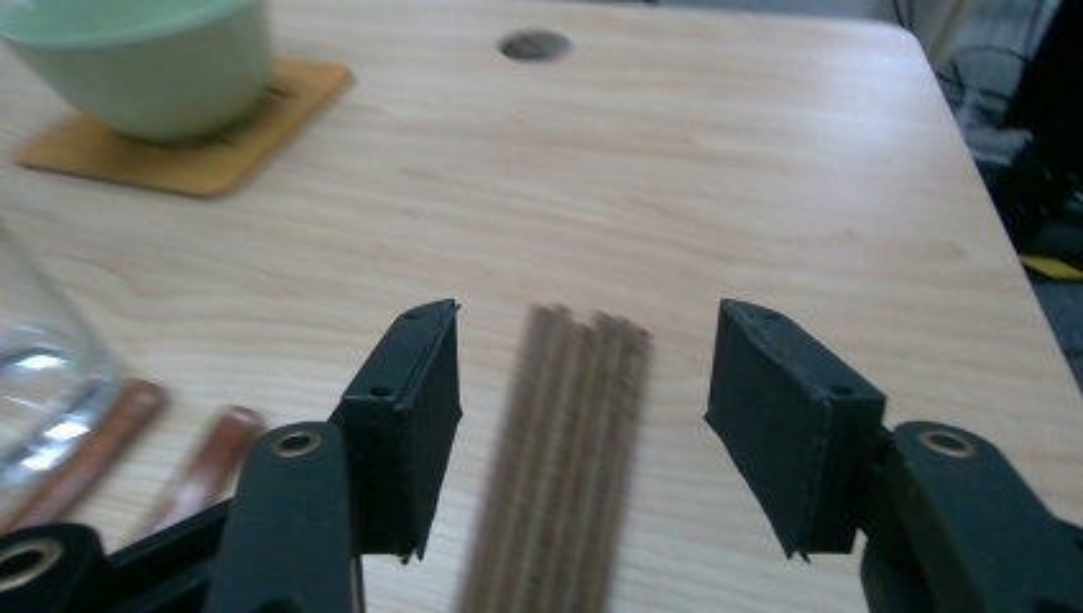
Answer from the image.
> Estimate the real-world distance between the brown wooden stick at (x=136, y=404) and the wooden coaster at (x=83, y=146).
20.1 cm
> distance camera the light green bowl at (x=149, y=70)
24.8 cm
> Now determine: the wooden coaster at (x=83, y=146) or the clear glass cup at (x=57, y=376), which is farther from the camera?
The wooden coaster
